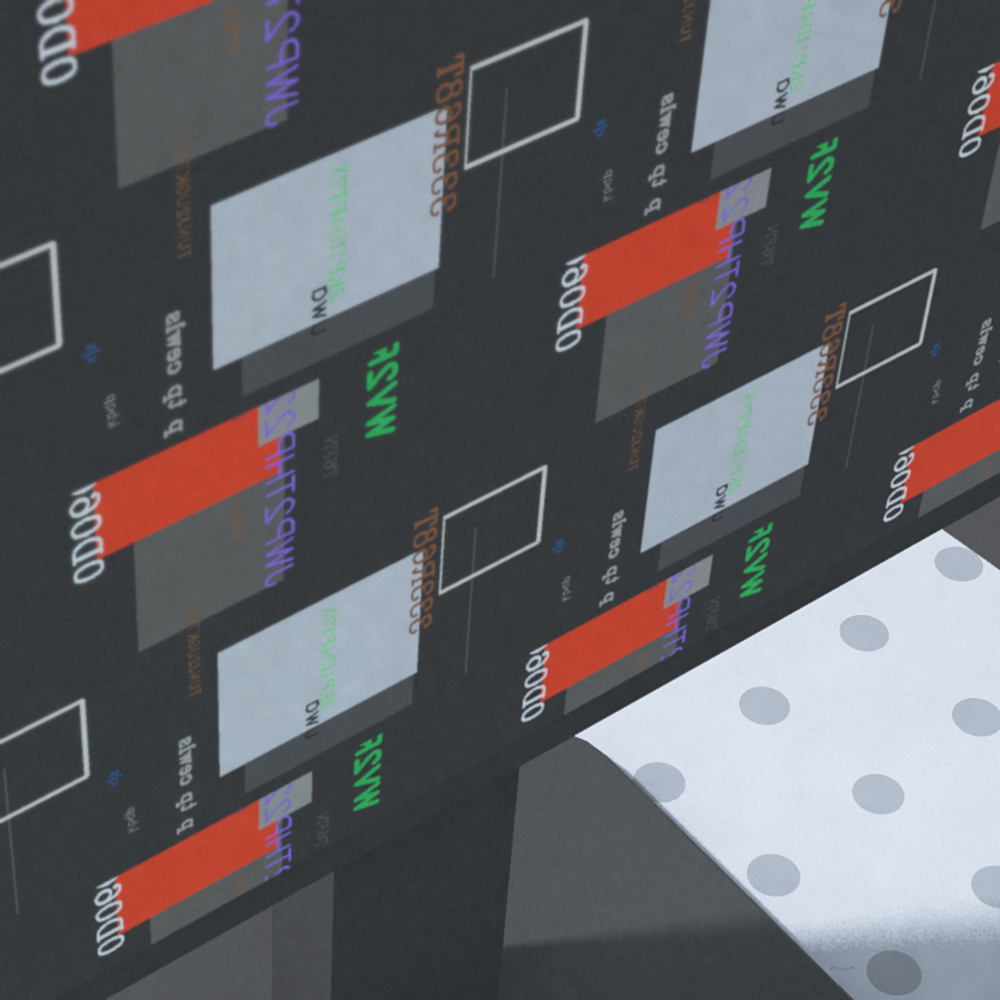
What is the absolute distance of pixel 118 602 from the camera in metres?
0.565

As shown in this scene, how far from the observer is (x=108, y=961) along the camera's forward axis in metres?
0.637

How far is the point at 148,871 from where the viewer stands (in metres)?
0.626

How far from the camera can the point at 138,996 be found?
78.8cm

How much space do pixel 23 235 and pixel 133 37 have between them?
0.038m

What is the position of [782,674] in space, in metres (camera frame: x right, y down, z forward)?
(0.085, 0.052, 0.897)

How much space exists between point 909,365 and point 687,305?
94 millimetres

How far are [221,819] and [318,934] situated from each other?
95mm

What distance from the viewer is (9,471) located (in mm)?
523

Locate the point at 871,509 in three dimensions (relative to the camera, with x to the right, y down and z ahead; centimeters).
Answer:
(9.1, 0.2, 73.2)

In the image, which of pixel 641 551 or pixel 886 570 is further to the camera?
pixel 886 570

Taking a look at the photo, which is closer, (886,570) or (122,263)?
(122,263)

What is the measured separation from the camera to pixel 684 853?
32.79 inches

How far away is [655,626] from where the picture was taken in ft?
2.294

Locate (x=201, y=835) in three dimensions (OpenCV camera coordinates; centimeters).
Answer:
(-6.3, 7.1, 63.0)

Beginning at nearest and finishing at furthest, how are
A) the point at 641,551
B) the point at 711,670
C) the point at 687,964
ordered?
the point at 641,551
the point at 687,964
the point at 711,670

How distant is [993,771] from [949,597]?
0.230 ft

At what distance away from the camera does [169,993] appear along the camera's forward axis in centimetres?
78.9

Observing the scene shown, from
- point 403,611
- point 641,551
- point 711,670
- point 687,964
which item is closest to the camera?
point 403,611

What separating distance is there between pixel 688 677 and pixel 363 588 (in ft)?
0.967

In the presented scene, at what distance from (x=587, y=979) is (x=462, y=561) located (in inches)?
8.17

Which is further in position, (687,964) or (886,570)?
(886,570)

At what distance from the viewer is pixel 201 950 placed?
80.0cm
